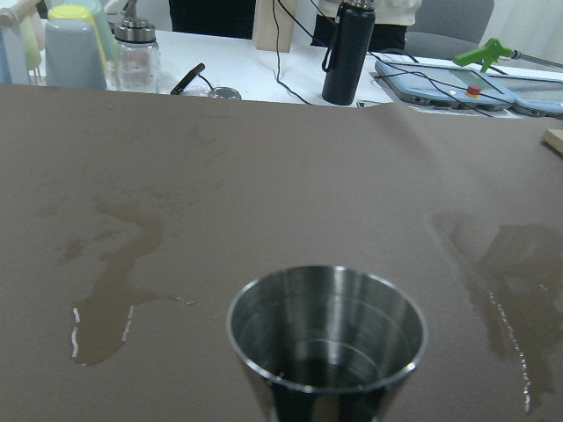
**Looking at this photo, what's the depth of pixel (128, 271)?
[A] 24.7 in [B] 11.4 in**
B

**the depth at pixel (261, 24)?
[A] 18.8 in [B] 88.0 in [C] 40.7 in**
C

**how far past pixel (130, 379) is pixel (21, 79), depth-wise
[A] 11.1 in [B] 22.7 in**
A

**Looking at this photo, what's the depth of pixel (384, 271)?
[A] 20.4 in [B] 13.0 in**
B

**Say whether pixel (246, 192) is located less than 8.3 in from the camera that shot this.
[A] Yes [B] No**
B

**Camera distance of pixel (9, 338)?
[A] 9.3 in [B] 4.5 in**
A

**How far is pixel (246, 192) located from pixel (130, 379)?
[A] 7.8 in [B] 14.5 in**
A

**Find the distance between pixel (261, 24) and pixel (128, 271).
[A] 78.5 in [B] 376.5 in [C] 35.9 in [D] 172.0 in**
C

